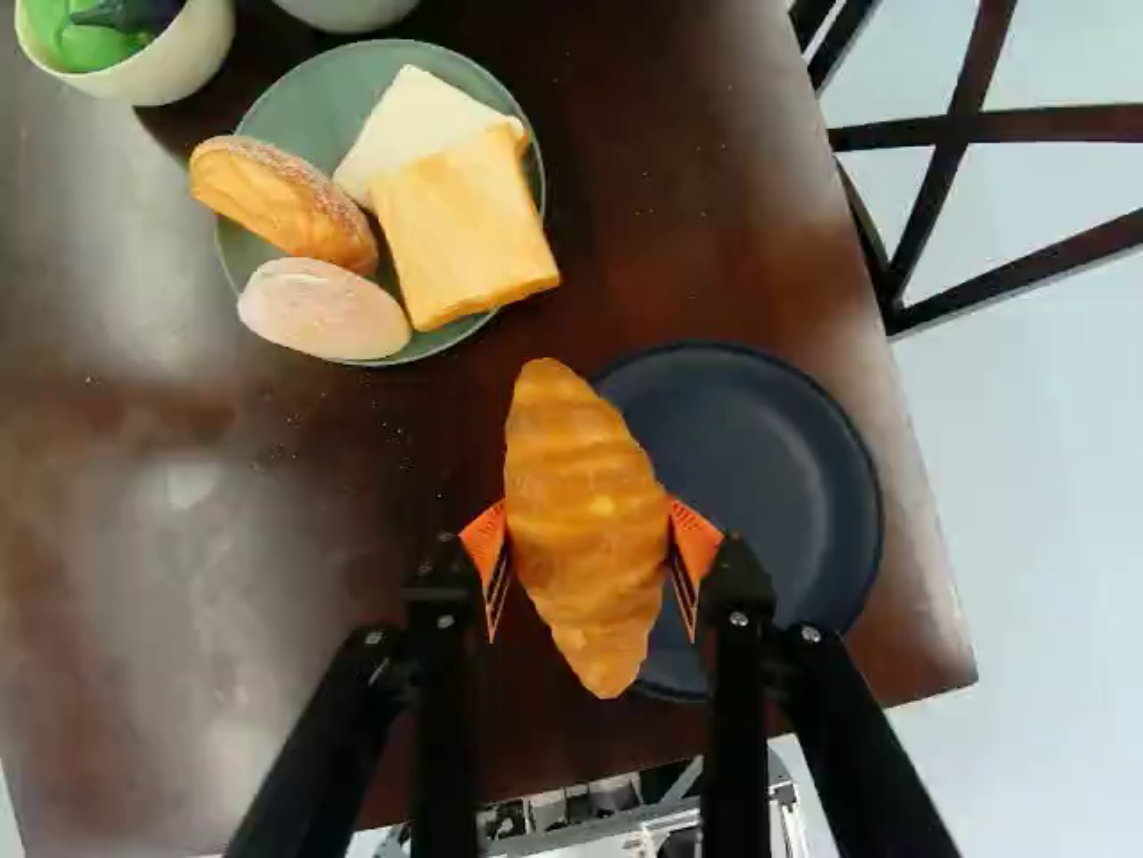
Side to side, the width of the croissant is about 0.061 metres.
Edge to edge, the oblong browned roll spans 0.060 metres.
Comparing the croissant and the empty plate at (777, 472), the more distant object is the empty plate.
